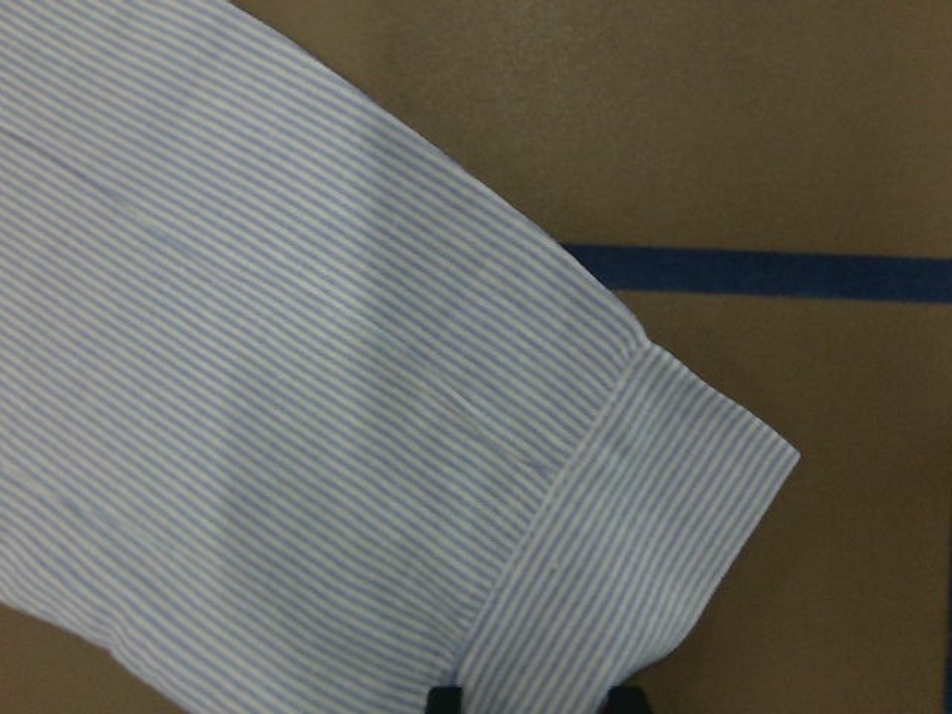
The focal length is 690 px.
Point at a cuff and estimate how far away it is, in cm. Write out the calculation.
Location: (652, 506)
Opposite edges: (538, 513), (698, 613)
Span in pixels = sqrt((698 - 538)^2 + (613 - 513)^2) = 189 px
True span: about 4.0 cm
Distance from the camera = focal length * true span / span in pixels = 690 * 4.0 / 189 = 14.6 cm
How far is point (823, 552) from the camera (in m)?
0.15
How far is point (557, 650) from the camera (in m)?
0.14
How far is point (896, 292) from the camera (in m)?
0.15
